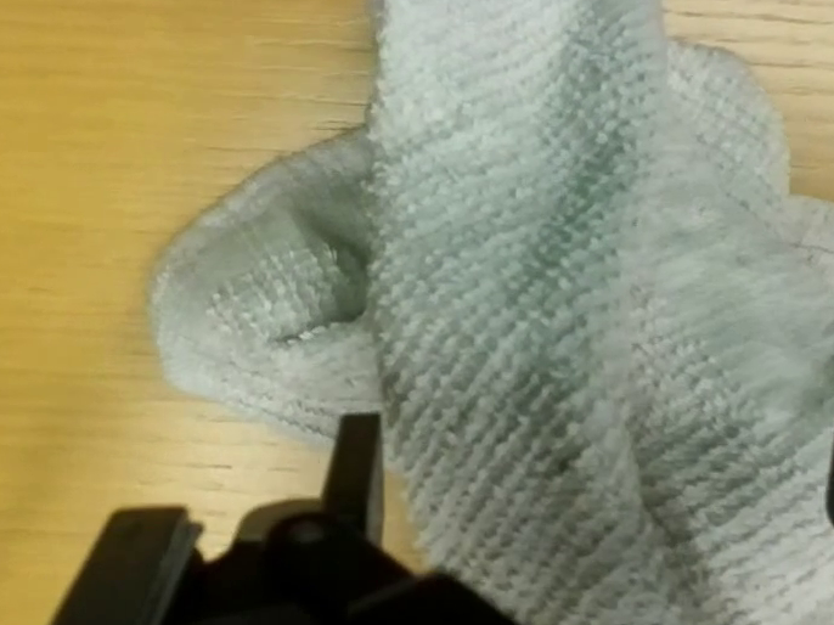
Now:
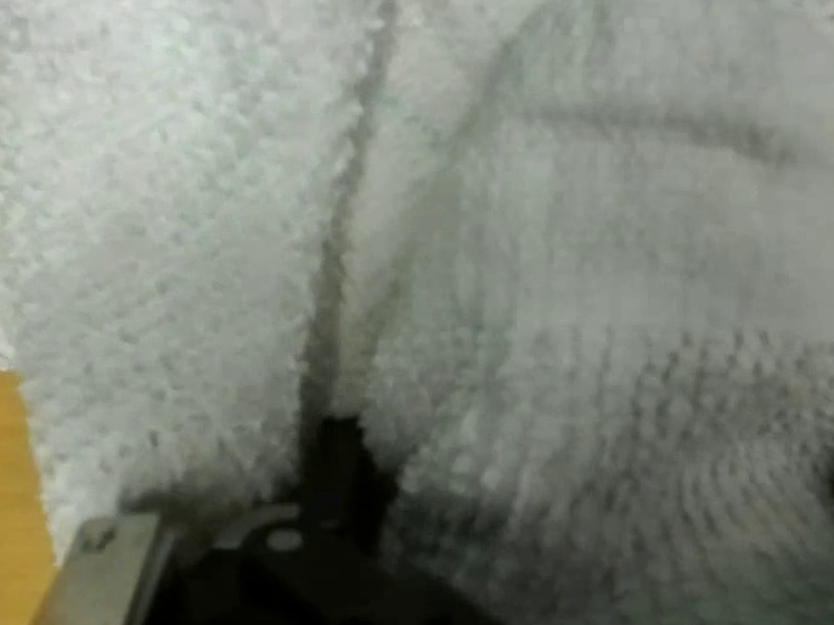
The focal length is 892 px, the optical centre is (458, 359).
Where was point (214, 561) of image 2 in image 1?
on the gripper
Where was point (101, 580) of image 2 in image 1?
on the gripper
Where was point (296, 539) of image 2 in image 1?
on the gripper
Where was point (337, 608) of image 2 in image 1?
on the gripper
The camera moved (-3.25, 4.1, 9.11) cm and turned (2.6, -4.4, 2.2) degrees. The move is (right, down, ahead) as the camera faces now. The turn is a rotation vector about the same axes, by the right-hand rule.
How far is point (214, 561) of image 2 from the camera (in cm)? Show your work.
In image 1: it moves with the camera, so can't triangulate
Estimated depth ≈ 11.6 cm
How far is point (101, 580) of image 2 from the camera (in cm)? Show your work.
In image 1: it moves with the camera, so can't triangulate
Estimated depth ≈ 10.3 cm
